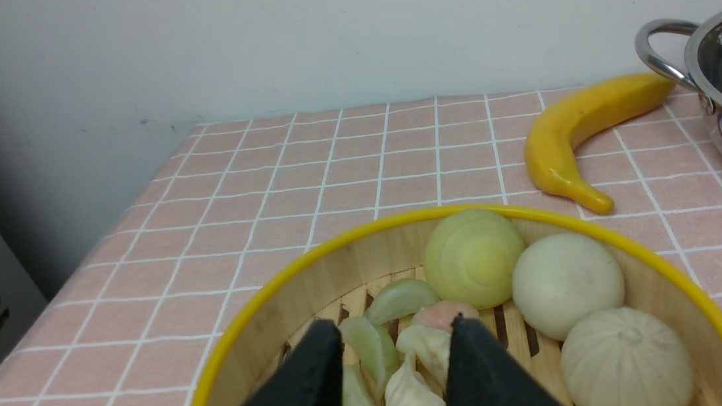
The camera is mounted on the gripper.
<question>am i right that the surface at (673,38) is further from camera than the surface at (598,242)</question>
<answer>yes</answer>
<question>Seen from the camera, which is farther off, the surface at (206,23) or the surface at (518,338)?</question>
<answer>The surface at (206,23), it's more distant.</answer>
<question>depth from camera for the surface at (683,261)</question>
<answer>Somewhere near 0.348 metres.</answer>
